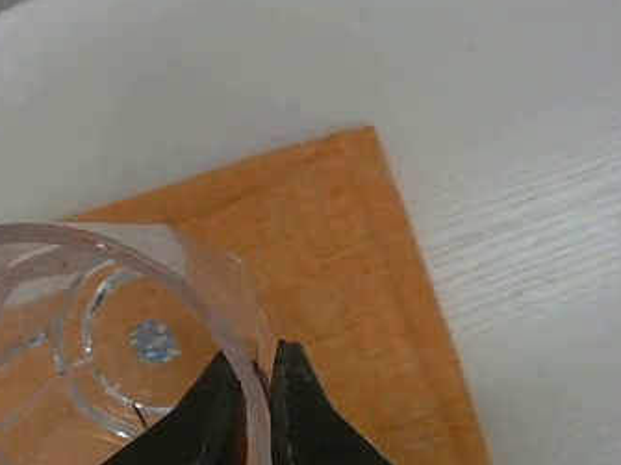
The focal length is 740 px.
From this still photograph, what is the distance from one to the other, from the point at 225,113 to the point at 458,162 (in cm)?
11.0

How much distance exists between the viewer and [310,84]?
1.116ft

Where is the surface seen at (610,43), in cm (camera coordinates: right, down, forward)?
(12.7, -8.0, 31.7)

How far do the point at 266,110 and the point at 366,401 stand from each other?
0.14 meters

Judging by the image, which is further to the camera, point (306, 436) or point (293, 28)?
point (293, 28)

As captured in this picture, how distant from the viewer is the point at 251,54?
1.143ft

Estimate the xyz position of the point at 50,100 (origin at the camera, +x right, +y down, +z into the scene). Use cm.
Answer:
(-13.0, -6.6, 36.6)

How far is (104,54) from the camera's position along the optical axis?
1.193ft

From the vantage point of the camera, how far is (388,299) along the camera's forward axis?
0.997 feet

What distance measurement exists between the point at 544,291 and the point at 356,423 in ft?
0.31

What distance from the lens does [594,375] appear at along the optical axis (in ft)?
0.98

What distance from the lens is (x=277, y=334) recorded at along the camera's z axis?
0.32m

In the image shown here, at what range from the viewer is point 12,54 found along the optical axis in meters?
0.38

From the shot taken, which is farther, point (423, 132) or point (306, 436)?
point (423, 132)

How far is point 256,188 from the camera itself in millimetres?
323

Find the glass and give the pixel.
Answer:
(36, 349)

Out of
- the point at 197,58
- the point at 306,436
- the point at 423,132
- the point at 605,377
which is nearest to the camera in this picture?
the point at 306,436

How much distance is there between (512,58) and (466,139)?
41mm
